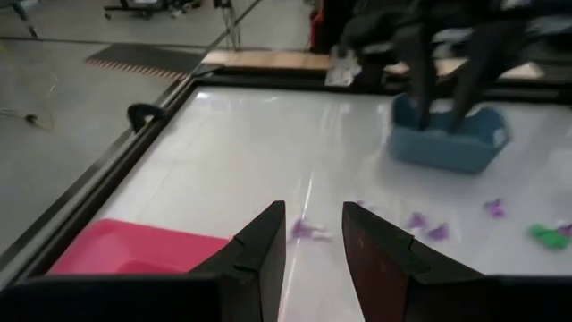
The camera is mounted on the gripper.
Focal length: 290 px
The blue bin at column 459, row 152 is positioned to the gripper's right.
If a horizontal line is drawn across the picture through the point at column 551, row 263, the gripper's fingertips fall above it.
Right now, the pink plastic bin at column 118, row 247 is 11.6 inches from the gripper tips.
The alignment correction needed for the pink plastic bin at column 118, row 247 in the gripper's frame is 7.8 inches left and 5.5 inches down.
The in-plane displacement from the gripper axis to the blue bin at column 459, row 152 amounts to 8.5 inches right and 2.4 inches down.
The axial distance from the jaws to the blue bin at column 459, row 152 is 10.6 inches.
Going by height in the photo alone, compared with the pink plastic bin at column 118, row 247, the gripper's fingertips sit higher.
